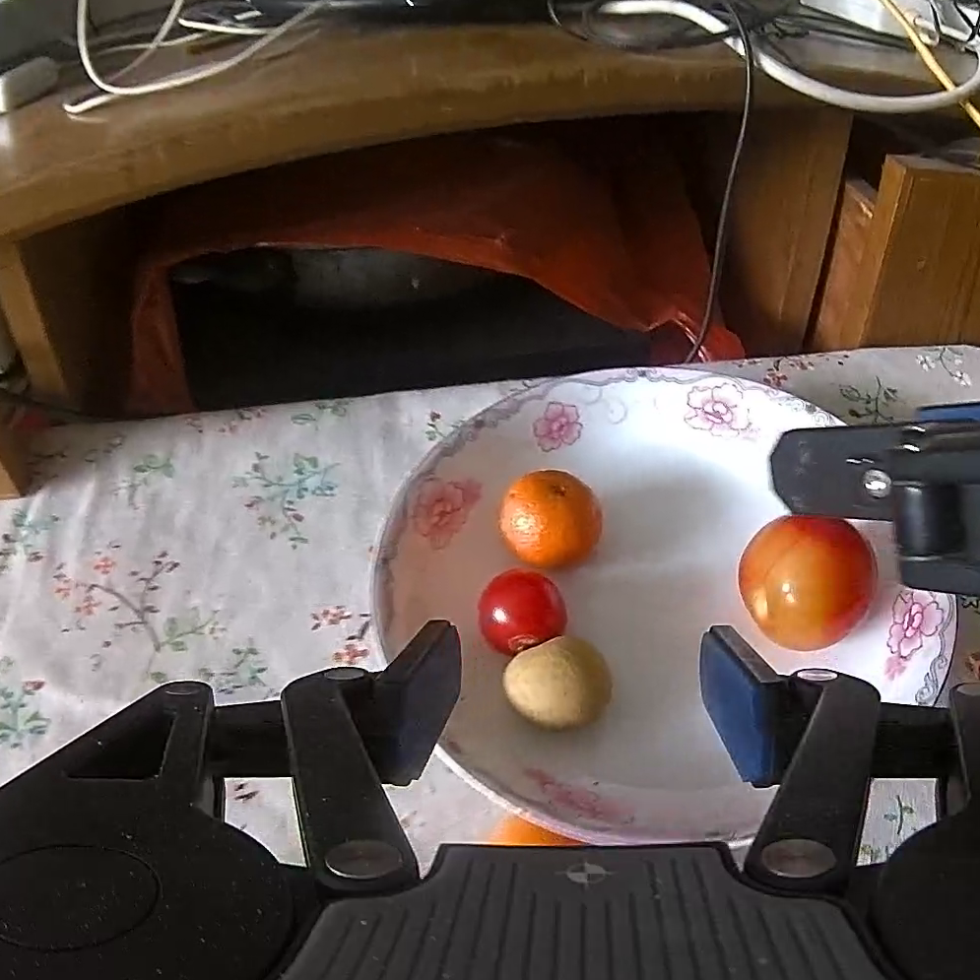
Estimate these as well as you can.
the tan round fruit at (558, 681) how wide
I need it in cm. 2.8 cm
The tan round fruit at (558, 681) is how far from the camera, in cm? 19.3 cm
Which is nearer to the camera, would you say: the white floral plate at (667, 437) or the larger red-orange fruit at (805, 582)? the larger red-orange fruit
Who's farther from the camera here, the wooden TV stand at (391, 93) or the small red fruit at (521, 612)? the wooden TV stand
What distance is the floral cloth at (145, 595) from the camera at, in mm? 239 mm
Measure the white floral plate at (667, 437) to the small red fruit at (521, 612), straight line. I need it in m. 0.101 m
